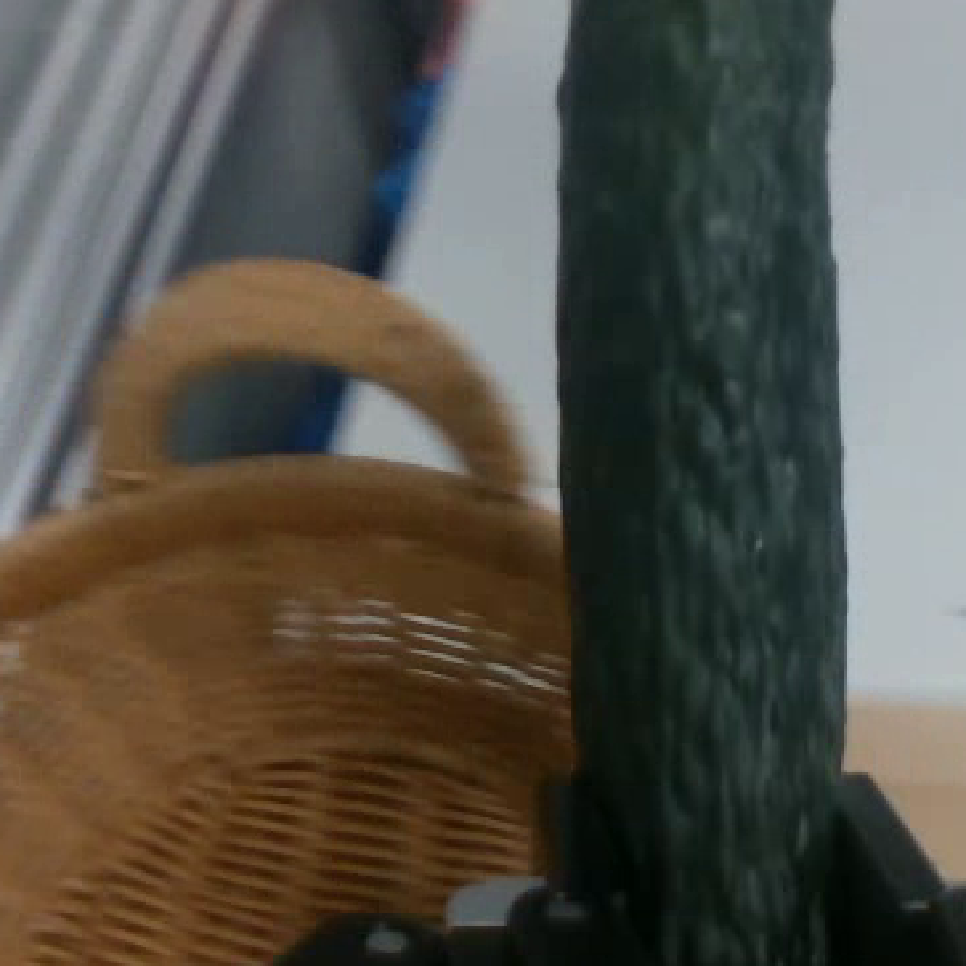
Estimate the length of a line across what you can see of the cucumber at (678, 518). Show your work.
Actual size ≈ 2.7 cm
Endpoints: (566, 521), (842, 514)
Apparent size = √((842 − 566)² + (521 − 514)²) = 276 px
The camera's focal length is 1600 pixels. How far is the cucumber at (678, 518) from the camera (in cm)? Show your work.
Depth = focal length × actual size / apparent size = 1600 × 2.7 / 276 = 15.7 cm
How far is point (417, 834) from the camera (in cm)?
37.4
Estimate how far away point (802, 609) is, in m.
0.151
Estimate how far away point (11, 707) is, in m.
0.371
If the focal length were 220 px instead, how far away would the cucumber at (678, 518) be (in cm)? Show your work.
Depth = focal length × actual size / apparent size = 220 × 2.7 / 276 = 2.2 cm
